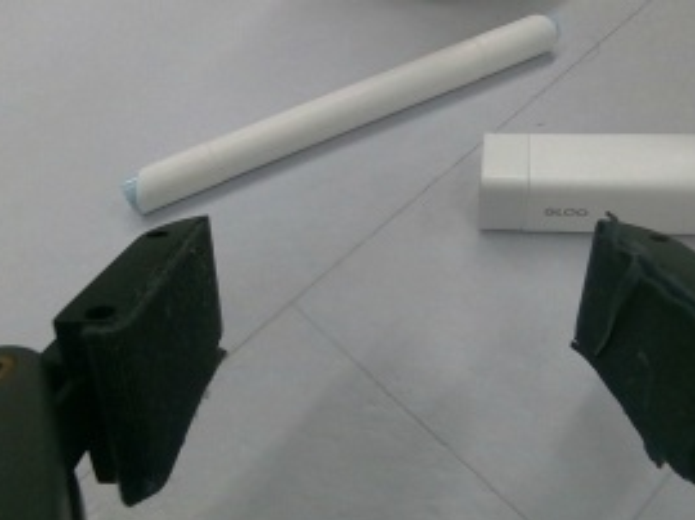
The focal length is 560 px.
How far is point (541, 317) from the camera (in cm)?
13.9
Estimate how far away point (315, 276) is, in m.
0.153
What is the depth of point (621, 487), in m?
0.117
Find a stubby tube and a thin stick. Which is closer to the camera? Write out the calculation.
Stubby tube: at (688, 181), depth ≈ 13.0 cm
Thin stick: at (341, 109), depth ≈ 17.2 cm
Comparison: 13.0 < 17.2
Closer: stubby tube
